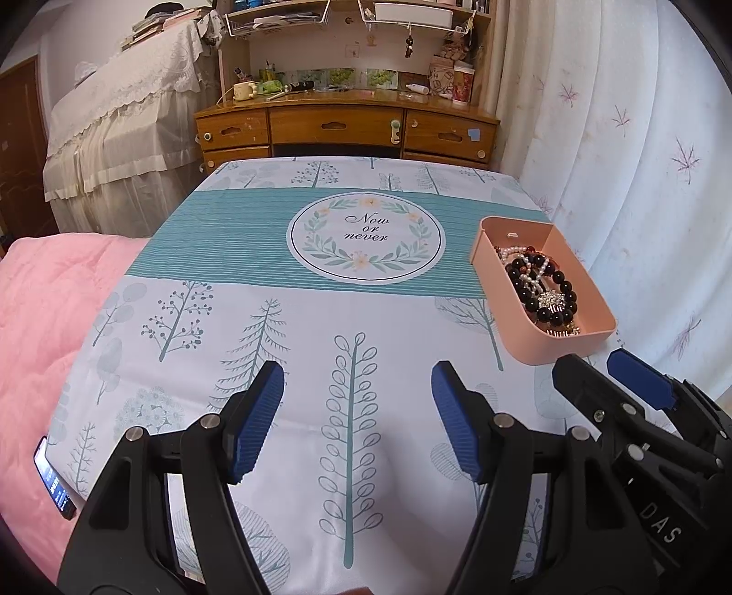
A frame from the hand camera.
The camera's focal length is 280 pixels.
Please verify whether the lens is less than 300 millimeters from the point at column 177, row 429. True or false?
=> True
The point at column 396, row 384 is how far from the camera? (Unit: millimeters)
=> 211 millimeters
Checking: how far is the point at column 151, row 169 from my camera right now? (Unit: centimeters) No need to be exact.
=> 90 centimeters
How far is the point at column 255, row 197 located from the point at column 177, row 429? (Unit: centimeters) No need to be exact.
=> 36 centimeters
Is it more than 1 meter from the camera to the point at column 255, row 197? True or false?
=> False
